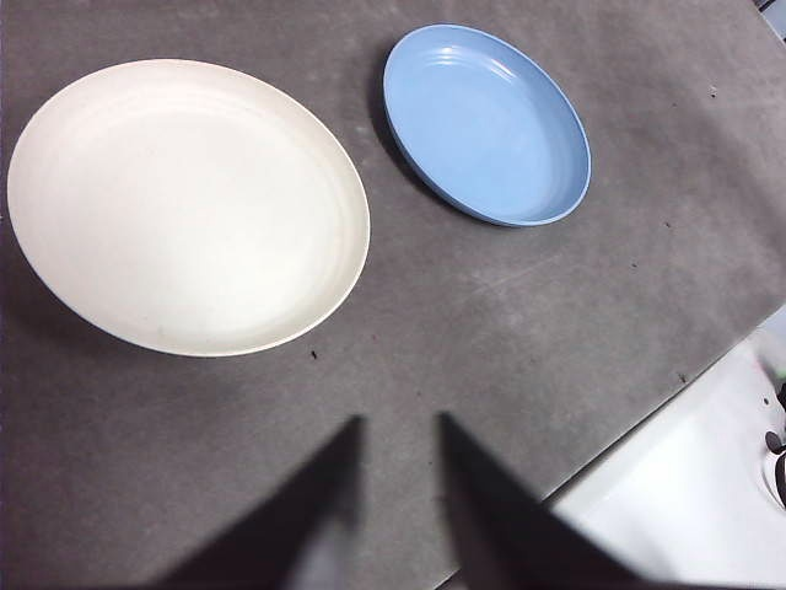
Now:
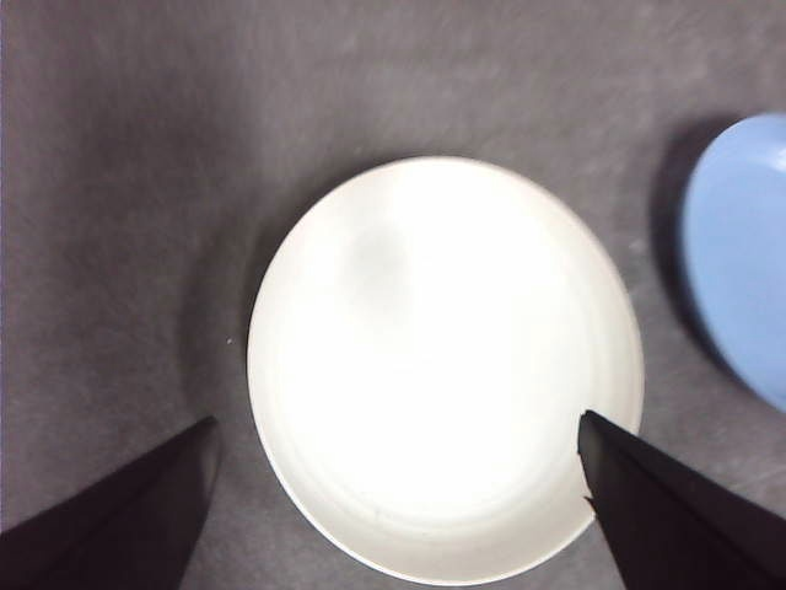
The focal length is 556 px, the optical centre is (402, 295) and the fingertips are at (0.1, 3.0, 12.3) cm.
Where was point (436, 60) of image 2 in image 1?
[161, 7]
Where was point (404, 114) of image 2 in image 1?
[138, 46]
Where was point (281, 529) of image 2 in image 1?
[73, 354]
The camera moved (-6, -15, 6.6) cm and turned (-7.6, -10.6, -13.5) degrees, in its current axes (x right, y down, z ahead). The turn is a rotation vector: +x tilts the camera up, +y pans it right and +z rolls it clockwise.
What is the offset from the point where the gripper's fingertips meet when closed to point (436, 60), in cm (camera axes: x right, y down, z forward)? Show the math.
In image 1: (161, 7)
Lens distortion: small
Corrected for the turn = (161, 7) rotated by (7.6, 10.6, 13.5) degrees = (343, -115)
Parallax in y = -115 - 60 = -175 px
Pixels from centre = -115 - 295 = -410 px
Depth = (focal length * move down - pixels from centre * move ahead) / parallax = (556 * (-15) - (-410) * 6.6) / (-175) = (-8340 - (-2706)) / (-175) = -5634 / (-175) = 32.2 cm
Right of the camera = (x - centre x) * depth / focal length = (436 - 402) * 32.2 / 556 = 2.0 cm
Down from the camera = (y - centre y) * depth / focal length = (60 - 295) * 32.2 / 556 = -13.6 cm
Offset = (right, down, depth) - fingertips = (2.0, -13.6, 32.2) - (0.1, 3.0, 12.3) = (1.9, -16.6, 19.9) cm
Would the fingertips close on that exact spot? no
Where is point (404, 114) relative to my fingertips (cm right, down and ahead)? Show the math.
In image 1: (138, 46)
Lens distortion: small
Corrected for the turn = (138, 46) rotated by (7.6, 10.6, 13.5) degrees = (313, -75)
Parallax in y = -75 - 114 = -189 px
Pixels from centre = -75 - 295 = -370 px
Depth = (focal length * move down - pixels from centre * move ahead) / parallax = (556 * (-15) - (-370) * 6.6) / (-189) = (-8340 - (-2442)) / (-189) = -5898 / (-189) = 31.2 cm
Right of the camera = (x - centre x) * depth / focal length = (404 - 402) * 31.2 / 556 = 0.1 cm
Down from the camera = (y - centre y) * depth / focal length = (114 - 295) * 31.2 / 556 = -10.2 cm
Offset = (right, down, depth) - fingertips = (0.1, -10.2, 31.2) - (0.1, 3.0, 12.3) = (0.0, -13.2, 18.9) cm
Would the fingertips close on that exact spot? no
